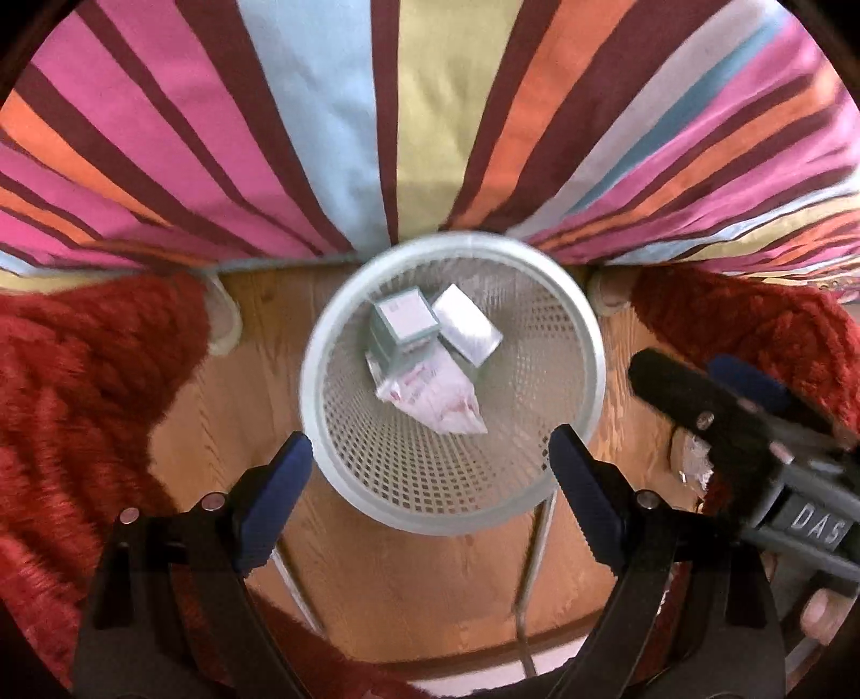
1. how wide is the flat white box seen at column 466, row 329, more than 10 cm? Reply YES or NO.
NO
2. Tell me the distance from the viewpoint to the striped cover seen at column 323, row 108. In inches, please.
3.0 in
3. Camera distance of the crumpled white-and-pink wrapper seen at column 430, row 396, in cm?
33.9 cm
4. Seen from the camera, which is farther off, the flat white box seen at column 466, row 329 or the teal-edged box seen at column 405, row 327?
the flat white box
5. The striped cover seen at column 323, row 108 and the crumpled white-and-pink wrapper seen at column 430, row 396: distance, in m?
0.290 m
